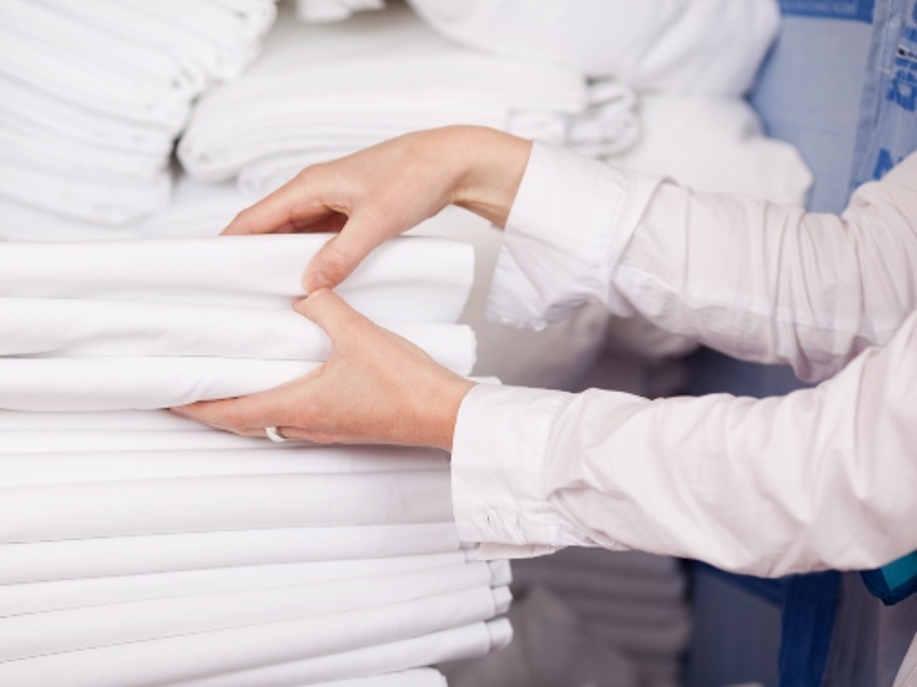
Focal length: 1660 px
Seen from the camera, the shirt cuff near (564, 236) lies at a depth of 36.6 inches.
